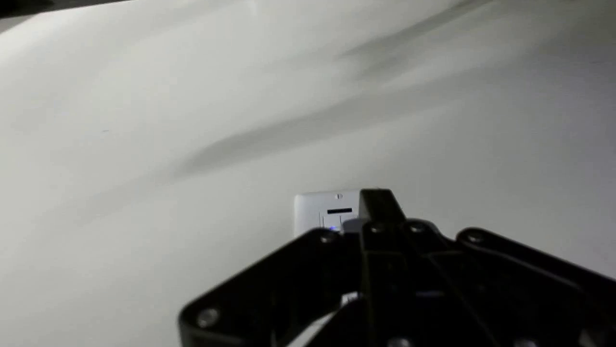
the spot at (498,238) or the spot at (427,292) in front	the spot at (427,292)
the spot at (487,252) depth from viewpoint	11.3 centimetres
measured distance the spot at (427,292) to the spot at (487,252)	2.8 centimetres
